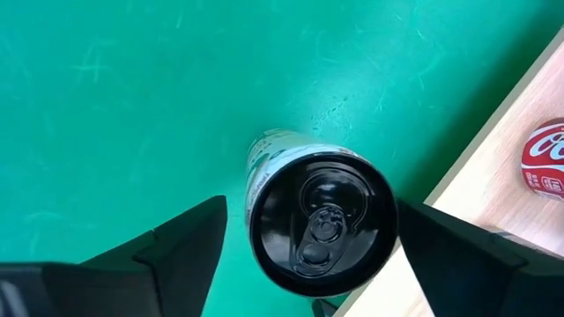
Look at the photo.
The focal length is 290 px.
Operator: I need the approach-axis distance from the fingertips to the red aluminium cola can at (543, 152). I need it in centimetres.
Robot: 10.8 cm
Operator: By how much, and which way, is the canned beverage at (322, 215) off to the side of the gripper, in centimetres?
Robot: right 0.3 cm
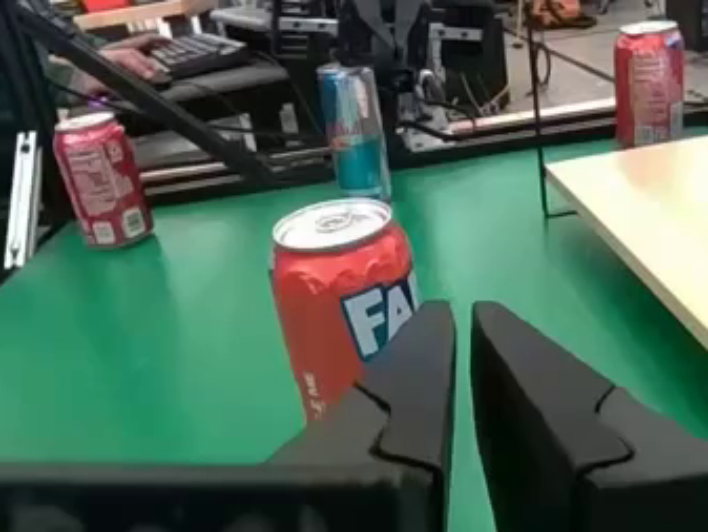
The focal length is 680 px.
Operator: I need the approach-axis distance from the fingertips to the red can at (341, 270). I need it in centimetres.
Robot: 16.2 cm
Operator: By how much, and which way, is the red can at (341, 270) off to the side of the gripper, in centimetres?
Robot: left 3.5 cm
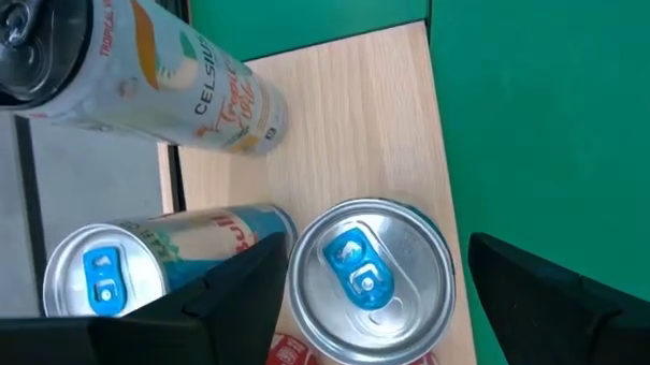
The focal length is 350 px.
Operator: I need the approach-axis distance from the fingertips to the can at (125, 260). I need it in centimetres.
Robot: 0.9 cm
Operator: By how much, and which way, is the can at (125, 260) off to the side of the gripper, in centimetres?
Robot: left 8.9 cm
